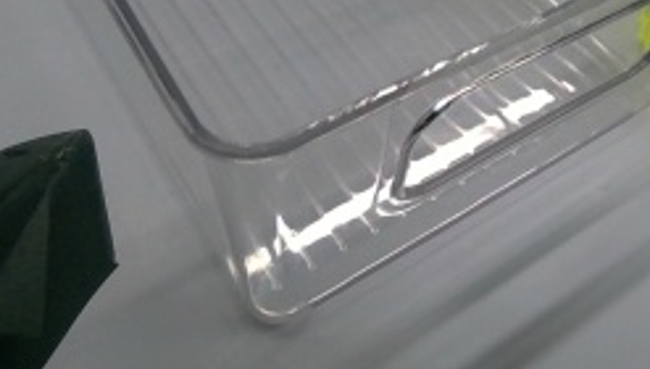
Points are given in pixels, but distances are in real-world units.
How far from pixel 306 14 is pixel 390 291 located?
10.7cm

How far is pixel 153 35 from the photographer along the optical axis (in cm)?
19.9

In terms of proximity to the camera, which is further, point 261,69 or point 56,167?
point 261,69

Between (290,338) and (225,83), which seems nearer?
(290,338)

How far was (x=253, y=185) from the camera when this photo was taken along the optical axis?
0.553 ft

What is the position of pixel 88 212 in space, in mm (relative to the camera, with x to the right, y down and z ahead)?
(-33, 4, 83)

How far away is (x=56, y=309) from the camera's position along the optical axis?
0.076 m

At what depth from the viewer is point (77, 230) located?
8.1cm

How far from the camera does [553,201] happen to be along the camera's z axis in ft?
0.552

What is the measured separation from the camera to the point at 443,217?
164mm

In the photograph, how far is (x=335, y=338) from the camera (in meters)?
0.145

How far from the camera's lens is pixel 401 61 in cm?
19.6

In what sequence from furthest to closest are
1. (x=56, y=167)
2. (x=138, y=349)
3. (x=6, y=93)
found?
1. (x=6, y=93)
2. (x=138, y=349)
3. (x=56, y=167)

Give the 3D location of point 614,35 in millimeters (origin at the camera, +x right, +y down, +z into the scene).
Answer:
(109, -56, 207)

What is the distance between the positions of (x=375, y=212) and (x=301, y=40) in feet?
0.233

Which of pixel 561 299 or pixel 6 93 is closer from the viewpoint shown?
pixel 561 299

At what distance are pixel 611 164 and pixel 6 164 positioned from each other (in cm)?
16.6

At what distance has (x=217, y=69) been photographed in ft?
0.627

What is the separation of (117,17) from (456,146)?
0.112 meters

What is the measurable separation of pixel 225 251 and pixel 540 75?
123mm

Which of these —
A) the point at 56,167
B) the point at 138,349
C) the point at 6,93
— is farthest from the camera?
the point at 6,93

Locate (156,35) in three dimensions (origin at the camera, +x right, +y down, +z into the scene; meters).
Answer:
(-0.057, -0.051, 0.199)

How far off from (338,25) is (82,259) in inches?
5.71
